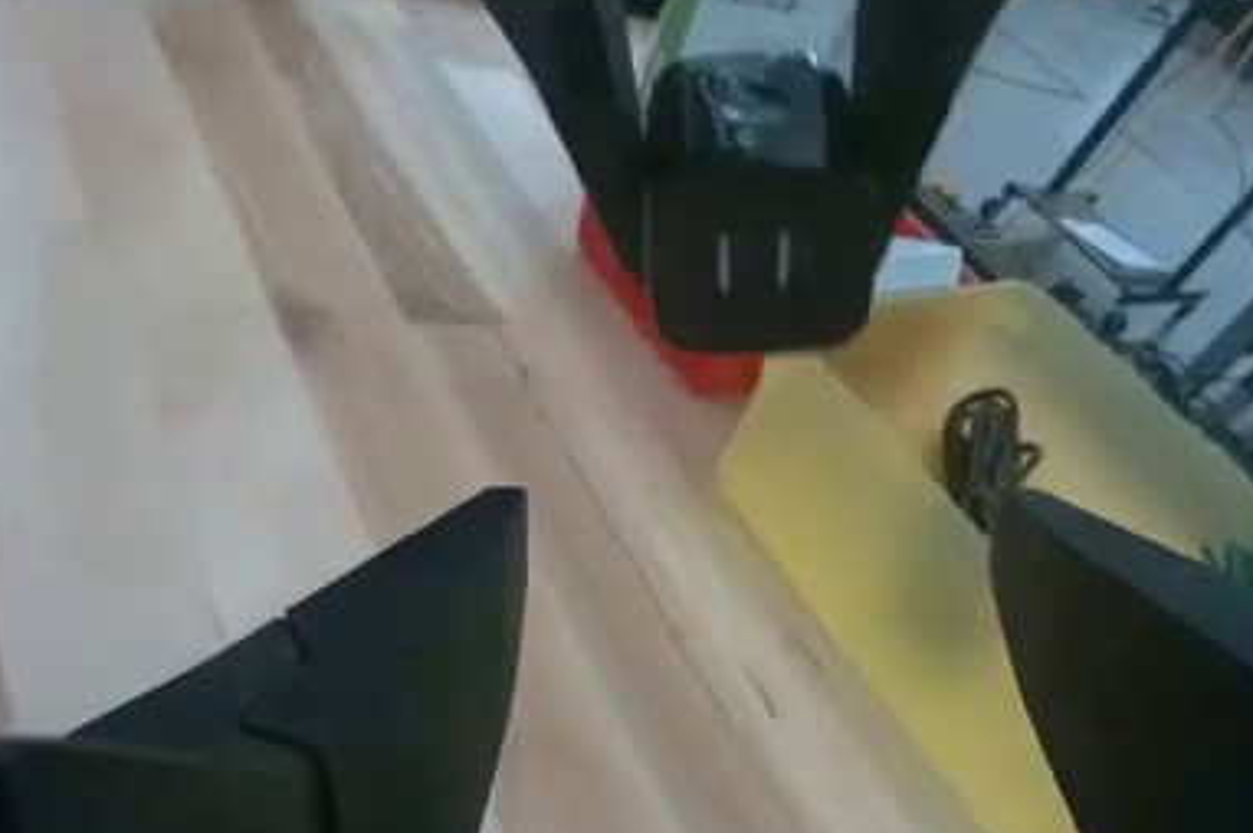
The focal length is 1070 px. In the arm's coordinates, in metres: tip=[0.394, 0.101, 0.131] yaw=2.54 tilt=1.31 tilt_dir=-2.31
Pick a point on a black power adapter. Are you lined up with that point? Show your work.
Black power adapter: at (739, 241)
Going straight down, the gripper lands: below the image
Offset right in the image ≈ -0.001 m
Offset up in the image ≈ 0.051 m
Image right, in the arm's axes = (cos(yaw), sin(yaw)) = (cos(2.54), sin(2.54)) = (-0.824, 0.566)
Image up, in the arm's axes = (-sin(yaw), cos(yaw)) = (-0.566, -0.824)
Move = offset right × image right + offset up × image up = -0.001 × (-0.824, 0.566) + 0.051 × (-0.566, -0.824) = (-0.028, -0.043) m
New position = tip + move = (0.394, 0.101) + (-0.028, -0.043) = (0.366, 0.058) m
Distance to move = √((-0.028)² + (-0.043)²) = 0.051 m
Lined up (within 0.02 m)? 0.051 ≥ 0.02, so no
